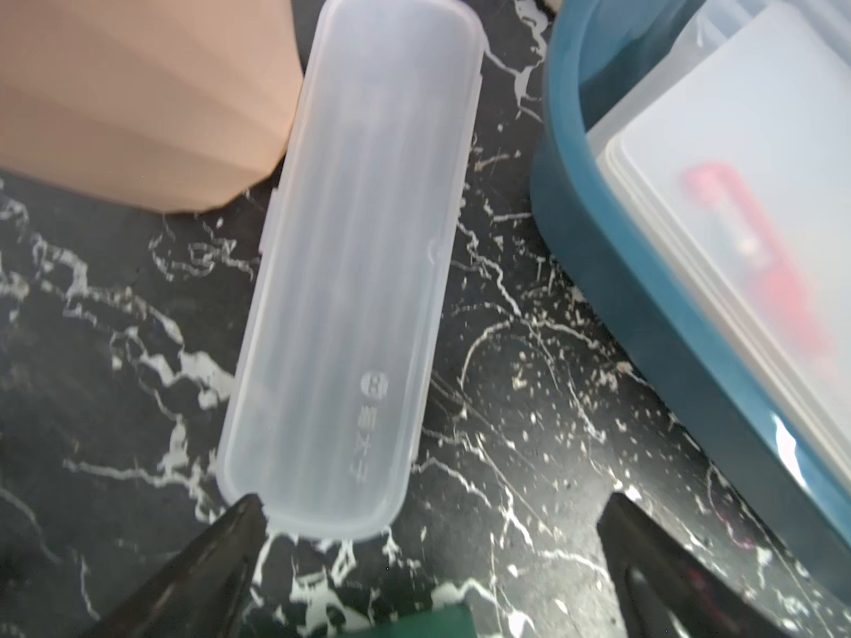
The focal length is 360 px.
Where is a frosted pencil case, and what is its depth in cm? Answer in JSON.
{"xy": [357, 265], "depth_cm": 15.5}
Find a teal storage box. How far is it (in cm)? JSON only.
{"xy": [589, 221], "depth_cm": 8.9}
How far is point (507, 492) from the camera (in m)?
0.149
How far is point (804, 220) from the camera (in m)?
0.111
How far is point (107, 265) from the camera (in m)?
0.159
